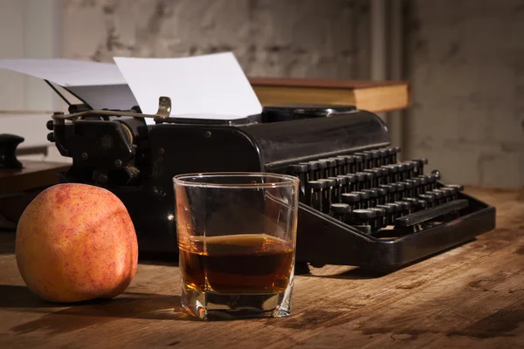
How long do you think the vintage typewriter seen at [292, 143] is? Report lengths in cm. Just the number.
35.0
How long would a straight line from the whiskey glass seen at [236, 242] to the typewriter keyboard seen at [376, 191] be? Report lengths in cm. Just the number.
23.5
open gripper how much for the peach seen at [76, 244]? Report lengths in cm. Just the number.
8.1
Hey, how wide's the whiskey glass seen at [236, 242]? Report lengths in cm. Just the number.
7.6
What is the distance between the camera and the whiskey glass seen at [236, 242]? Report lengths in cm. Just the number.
96.2
